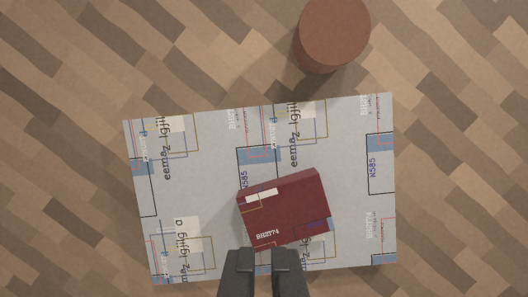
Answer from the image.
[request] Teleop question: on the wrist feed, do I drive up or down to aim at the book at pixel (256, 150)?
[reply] Up.
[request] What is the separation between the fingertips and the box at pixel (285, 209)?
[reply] Approx. 7.1 cm.
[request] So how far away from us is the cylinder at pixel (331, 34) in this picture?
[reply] Approx. 18.9 cm.
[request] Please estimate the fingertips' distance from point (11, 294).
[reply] Approx. 31.0 cm.
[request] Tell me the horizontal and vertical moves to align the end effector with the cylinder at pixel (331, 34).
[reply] 5.1 cm right, 14.4 cm up.
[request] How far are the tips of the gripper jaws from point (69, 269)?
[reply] Approx. 24.3 cm.
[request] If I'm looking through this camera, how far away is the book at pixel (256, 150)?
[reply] Approx. 23.1 cm.
